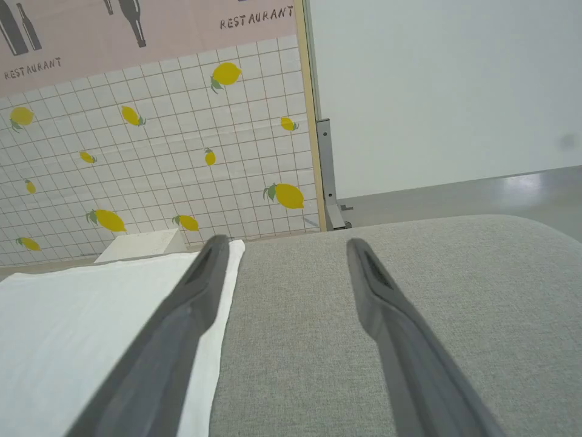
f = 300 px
Q1. Check whether the distance from the camera to the point at (58, 392) exceeds 400 mm. Return a boolean.
A1. false

Q2. Let me check the distance from the point at (285, 60) to the point at (58, 392). [millimeters] Tell me briefly.
A2. ~747 mm

Q3. How far back from the lens is the point at (285, 60)? [millimeters] Tell me briefly.
A3. Somewhere near 726 mm.

Q4. The point at (290, 292) or the point at (283, 44), which one's closer? Answer in a sentence.
A4. The point at (290, 292) is in front.

Q5. Tell me how far it is between the point at (97, 330) and the point at (548, 190). [millimeters] Answer in a sentence.
A5. It comes to 1417 mm.

